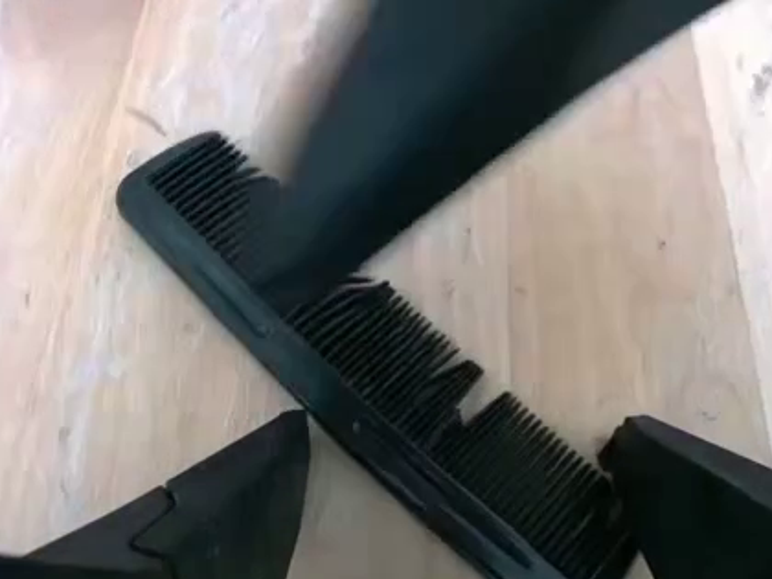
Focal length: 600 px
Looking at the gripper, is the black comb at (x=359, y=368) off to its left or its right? Left.
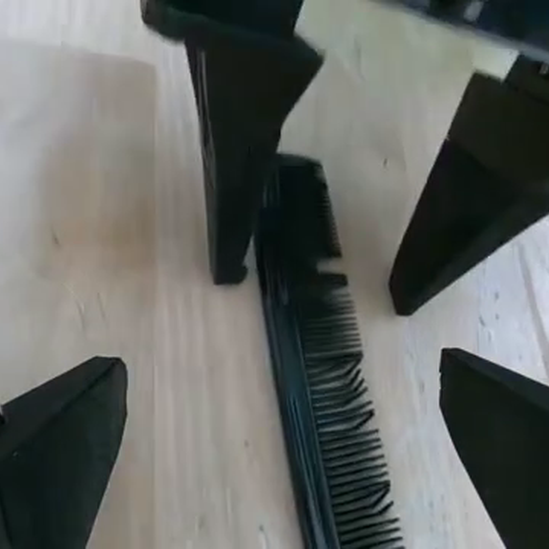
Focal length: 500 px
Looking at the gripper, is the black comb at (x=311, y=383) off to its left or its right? Right.
